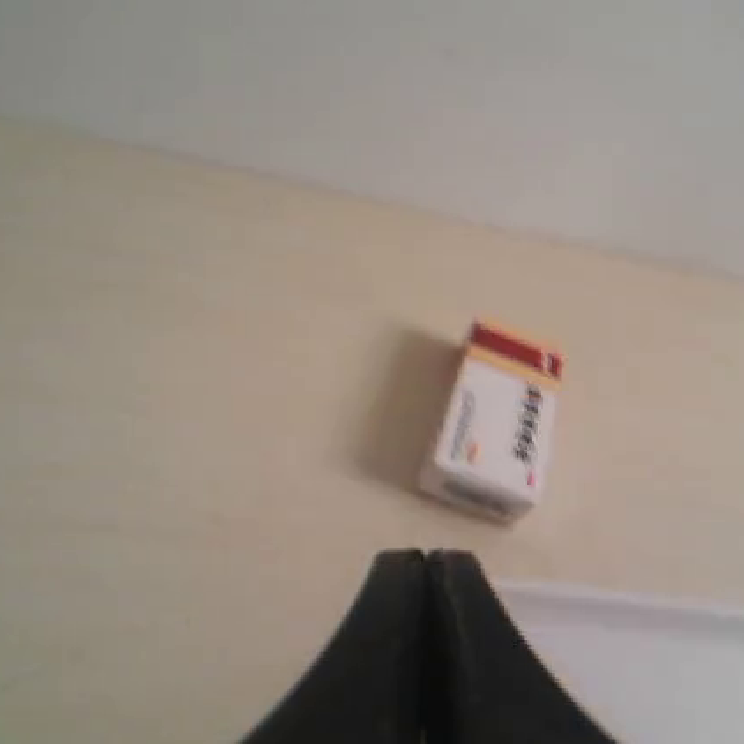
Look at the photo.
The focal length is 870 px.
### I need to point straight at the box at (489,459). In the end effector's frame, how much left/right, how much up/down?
3.2 centimeters right / 12.6 centimeters down

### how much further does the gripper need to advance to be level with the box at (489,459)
31.5 centimeters

